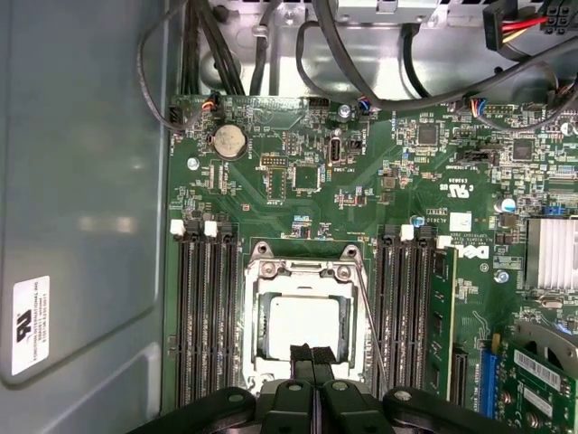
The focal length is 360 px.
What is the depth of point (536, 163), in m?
0.217
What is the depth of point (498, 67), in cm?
23.1
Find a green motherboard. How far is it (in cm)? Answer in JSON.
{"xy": [432, 193], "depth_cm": 22.1}
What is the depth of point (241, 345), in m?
0.228
